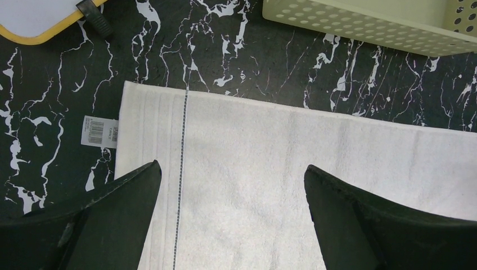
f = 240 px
Q1. Is the tag at [100, 127] positioned to the left or right of the gripper in this frame?
A1. Going by the photo, left.

Q2. Is the white towel at [252, 143] positioned to the left or right of the gripper in this frame?
A2. Going by the photo, right.

Q3. 3 centimetres forward along the gripper axis — would that still leave it short of the tag at [100, 127]? (yes/no)
A3. Yes.

